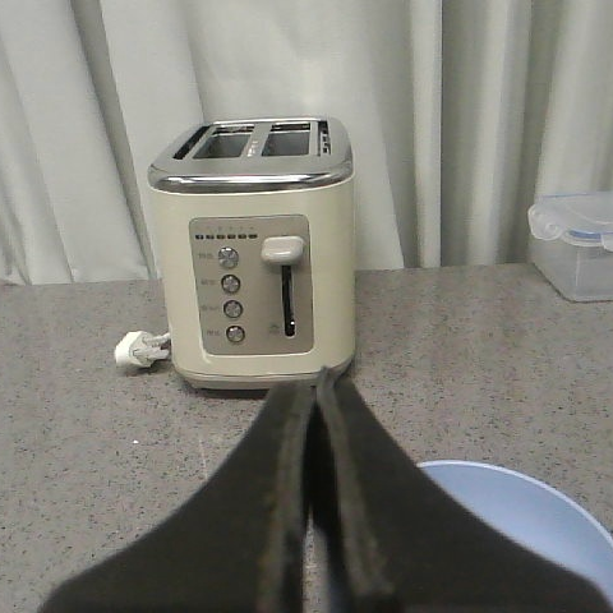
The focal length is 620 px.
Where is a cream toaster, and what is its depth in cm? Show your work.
Position in the image: (252, 194)
Endpoints: (159, 258), (354, 248)
Size in the image = sqrt((354 - 159)^2 + (258 - 248)^2) = 195 px
Real size: about 14.2 cm
Distance from the camera = focal length * real size / size in the image = 620 * 14.2 / 195 = 45.1 cm
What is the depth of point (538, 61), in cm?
66.5
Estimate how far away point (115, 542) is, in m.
0.372
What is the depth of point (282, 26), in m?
0.633
